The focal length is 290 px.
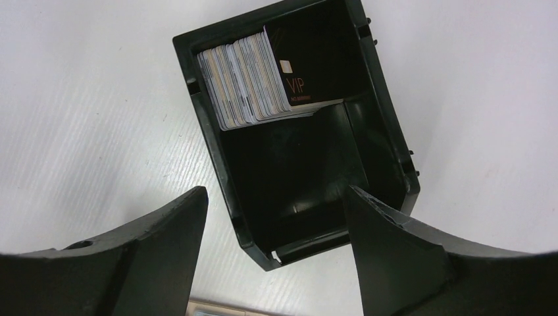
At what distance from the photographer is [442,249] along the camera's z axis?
67 millimetres

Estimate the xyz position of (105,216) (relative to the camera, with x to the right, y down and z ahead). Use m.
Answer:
(-0.159, 0.053, 0.261)

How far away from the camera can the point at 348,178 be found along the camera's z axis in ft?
0.847

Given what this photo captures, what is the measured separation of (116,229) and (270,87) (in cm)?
13.0

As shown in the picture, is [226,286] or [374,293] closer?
[374,293]

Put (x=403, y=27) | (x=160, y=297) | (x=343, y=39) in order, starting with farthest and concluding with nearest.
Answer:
(x=403, y=27) > (x=343, y=39) > (x=160, y=297)

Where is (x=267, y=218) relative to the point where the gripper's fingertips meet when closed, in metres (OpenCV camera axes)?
(-0.008, 0.037, 0.110)

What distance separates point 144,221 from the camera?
0.095 metres

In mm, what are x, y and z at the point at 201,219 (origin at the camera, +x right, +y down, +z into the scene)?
(-37, 29, 138)

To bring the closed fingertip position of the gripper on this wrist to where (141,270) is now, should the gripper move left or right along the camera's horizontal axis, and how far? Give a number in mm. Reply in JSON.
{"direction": "left", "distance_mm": 36}

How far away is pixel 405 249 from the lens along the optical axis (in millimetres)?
79

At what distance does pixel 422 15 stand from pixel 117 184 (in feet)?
1.032

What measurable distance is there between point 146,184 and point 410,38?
27.2 centimetres

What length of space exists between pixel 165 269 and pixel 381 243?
73 millimetres

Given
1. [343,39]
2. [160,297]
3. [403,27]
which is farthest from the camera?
[403,27]

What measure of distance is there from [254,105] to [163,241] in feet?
0.385

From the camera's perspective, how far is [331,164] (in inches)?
10.14

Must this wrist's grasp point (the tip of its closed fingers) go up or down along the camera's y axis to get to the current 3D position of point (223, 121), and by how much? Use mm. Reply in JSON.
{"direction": "up", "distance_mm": 42}

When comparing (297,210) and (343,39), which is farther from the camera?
(297,210)

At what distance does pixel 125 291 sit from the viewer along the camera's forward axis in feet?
0.229

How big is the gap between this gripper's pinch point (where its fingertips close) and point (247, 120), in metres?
0.062

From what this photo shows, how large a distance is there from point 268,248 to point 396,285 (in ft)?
0.464

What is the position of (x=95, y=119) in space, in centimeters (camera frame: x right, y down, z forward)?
(-16.6, -3.6, 25.7)

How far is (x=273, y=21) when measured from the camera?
0.186 metres

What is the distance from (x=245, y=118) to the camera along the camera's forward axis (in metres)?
0.190

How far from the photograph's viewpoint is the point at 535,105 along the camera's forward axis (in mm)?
255
